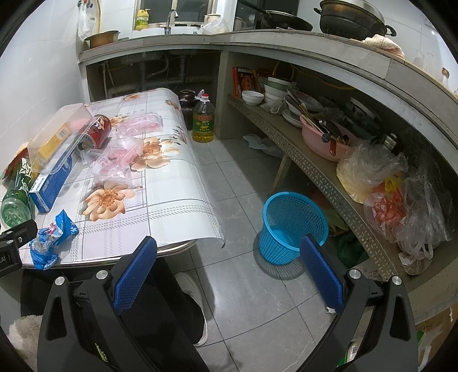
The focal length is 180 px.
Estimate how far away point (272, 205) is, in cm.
65.6
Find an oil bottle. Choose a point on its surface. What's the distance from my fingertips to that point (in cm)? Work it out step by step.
Where the fingertips would meet: at (229, 237), depth ~ 12.9 cm
Oil bottle: at (204, 110), depth ~ 109.5 cm
Ahead = object depth - fingertip depth = 109.5 - 12.9 = 96.6 cm
Right of the fingertips ~ -15.9 cm
Down from the fingertips ~ -56.7 cm
Total distance = sqrt(ahead**2 + right**2 + down**2) = sqrt(96.6**2 + (-15.9)**2 + (-56.7)**2) = 113.1 cm
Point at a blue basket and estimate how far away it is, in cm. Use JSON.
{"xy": [291, 216], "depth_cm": 72.2}
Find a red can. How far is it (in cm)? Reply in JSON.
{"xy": [97, 133], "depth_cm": 26.7}
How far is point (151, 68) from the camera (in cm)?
112.7
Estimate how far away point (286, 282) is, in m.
0.608
